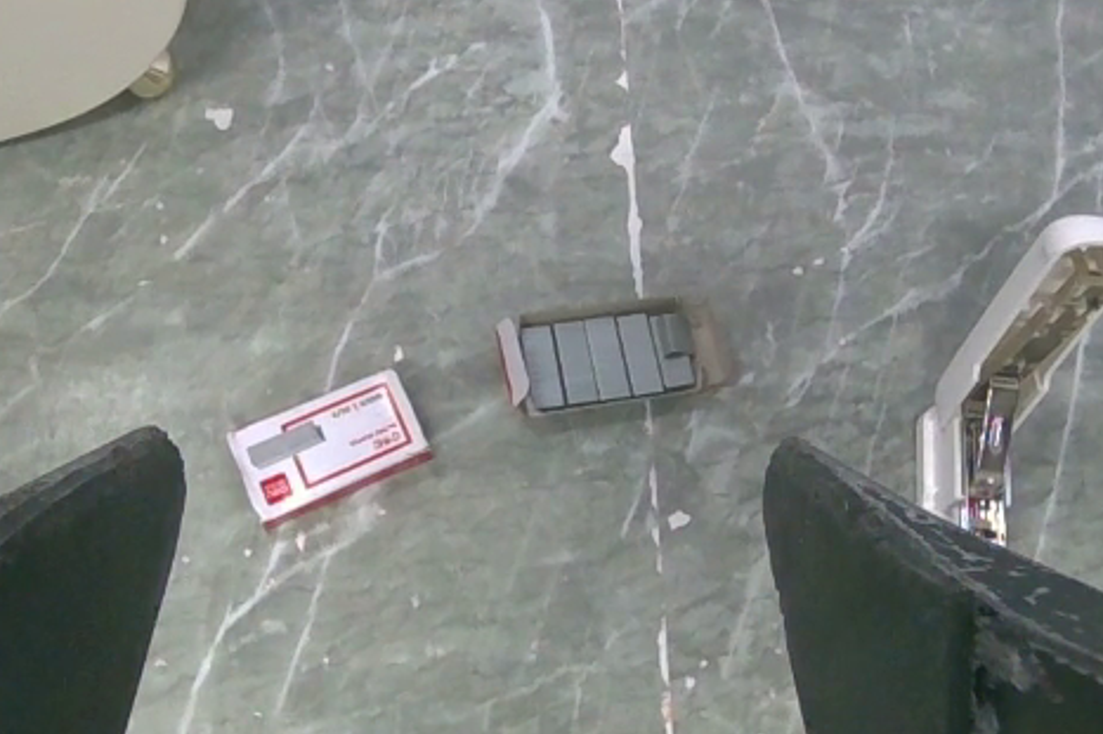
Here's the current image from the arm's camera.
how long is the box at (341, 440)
67 millimetres
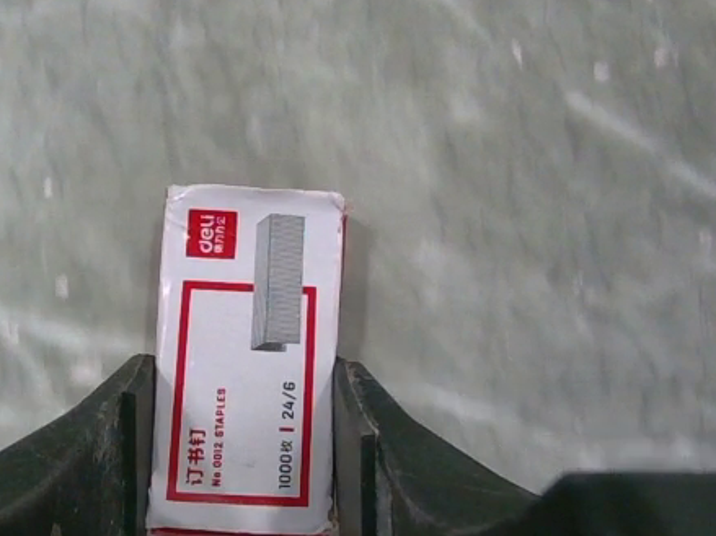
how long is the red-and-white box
67 millimetres
